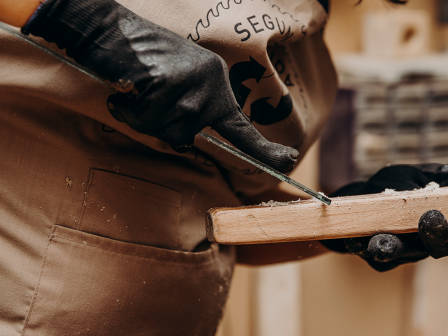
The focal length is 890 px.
Quick one: depth of the metal scraper tool near (265,168)?
82.2 centimeters
